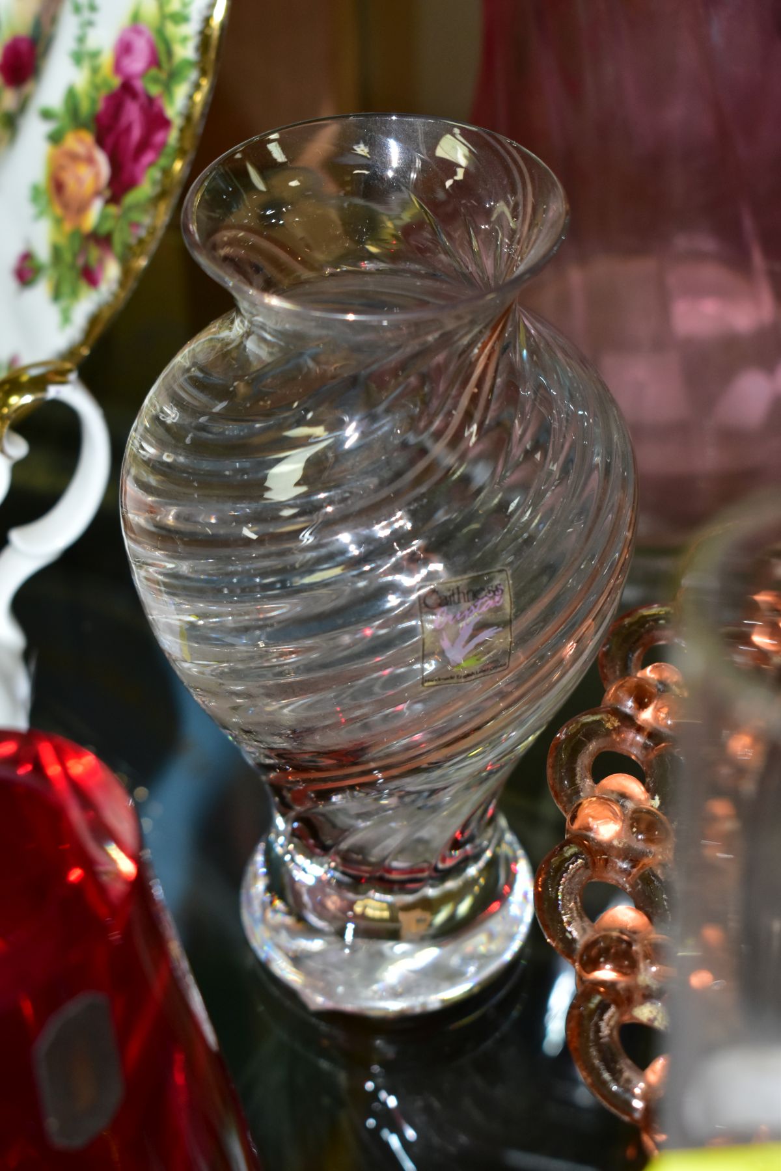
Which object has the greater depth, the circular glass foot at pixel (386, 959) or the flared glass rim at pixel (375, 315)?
The circular glass foot
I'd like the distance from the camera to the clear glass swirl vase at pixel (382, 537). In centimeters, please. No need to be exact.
31 cm
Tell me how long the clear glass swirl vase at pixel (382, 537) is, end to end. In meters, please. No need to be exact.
0.15 m
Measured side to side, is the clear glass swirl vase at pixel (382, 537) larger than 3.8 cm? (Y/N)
Y
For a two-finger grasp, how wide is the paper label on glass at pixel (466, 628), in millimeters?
16 mm
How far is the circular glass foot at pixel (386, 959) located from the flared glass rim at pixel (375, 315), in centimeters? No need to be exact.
13 cm
